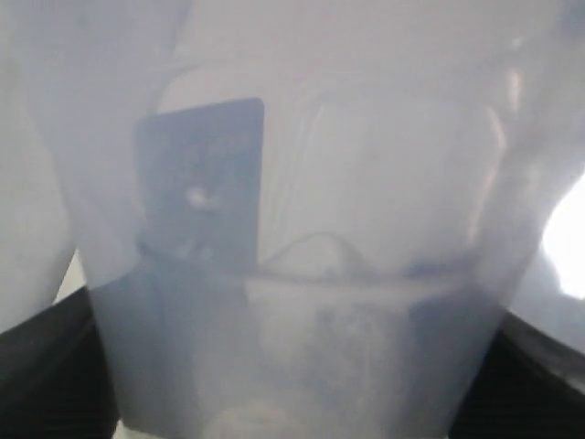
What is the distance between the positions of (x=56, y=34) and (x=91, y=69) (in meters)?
0.042

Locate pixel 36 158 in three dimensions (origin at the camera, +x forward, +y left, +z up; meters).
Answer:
(0.384, 0.215, 0.034)

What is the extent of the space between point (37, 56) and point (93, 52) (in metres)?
0.053

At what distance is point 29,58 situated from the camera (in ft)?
1.167

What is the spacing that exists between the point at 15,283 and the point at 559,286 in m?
0.385

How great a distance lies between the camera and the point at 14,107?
36.9 cm

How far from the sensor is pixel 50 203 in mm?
393

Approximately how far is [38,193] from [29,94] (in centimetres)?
8.2

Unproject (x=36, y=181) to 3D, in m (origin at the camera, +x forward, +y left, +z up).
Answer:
(0.384, 0.215, 0.015)

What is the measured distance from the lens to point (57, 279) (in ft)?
1.312

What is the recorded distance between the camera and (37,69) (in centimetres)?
35.4

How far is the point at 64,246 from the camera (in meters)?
0.404

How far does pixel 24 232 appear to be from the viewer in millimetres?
377

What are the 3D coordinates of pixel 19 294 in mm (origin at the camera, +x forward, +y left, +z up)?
(375, 223, -78)

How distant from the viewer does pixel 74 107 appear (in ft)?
1.112

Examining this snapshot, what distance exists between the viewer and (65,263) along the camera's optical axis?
15.93 inches

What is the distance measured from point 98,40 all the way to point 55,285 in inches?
8.38
